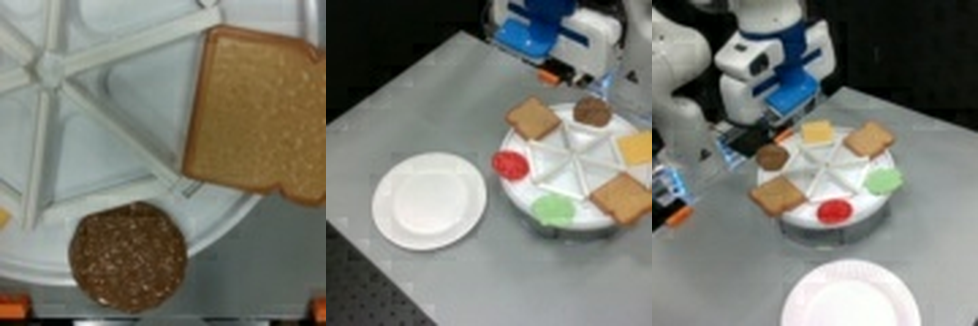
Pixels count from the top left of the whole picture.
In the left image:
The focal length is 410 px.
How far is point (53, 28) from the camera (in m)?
0.196
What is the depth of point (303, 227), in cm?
34.0
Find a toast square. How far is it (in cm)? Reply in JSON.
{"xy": [254, 115], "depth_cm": 21.1}
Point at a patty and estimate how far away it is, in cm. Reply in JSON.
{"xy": [129, 256], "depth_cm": 25.5}
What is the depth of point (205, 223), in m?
0.256
